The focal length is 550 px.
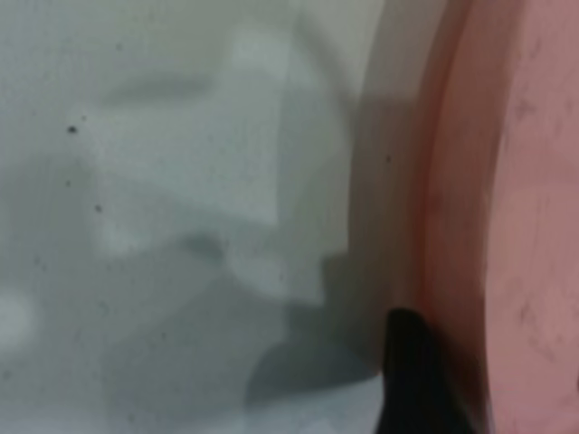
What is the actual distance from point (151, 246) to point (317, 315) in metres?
0.044

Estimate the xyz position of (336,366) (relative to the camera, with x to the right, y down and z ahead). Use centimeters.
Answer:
(1.0, 3.4, 13.2)

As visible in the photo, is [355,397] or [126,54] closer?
[126,54]

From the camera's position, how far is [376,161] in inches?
5.01

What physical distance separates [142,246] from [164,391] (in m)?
0.029

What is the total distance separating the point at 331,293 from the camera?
12.7 cm

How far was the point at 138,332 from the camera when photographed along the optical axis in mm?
100

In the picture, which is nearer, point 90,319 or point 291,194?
point 90,319

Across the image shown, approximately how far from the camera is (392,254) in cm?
13.6

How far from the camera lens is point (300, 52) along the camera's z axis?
11.0 cm

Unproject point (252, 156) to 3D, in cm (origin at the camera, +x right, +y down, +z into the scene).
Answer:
(-0.8, -1.3, 10.8)

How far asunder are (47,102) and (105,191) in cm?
1.6

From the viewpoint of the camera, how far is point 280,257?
11.6 cm

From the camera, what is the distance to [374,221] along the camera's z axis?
0.428ft

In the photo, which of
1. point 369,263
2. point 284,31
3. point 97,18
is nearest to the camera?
point 97,18

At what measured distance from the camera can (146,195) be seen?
96mm

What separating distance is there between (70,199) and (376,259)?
2.84 inches

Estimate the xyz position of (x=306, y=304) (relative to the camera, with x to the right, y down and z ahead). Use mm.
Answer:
(2, 18, 123)

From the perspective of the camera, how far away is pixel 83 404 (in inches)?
3.81

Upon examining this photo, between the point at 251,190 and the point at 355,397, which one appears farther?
the point at 355,397

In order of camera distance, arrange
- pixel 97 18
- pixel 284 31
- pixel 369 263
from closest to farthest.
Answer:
1. pixel 97 18
2. pixel 284 31
3. pixel 369 263

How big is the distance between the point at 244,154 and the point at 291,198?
15mm

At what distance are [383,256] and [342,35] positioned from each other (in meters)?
0.052
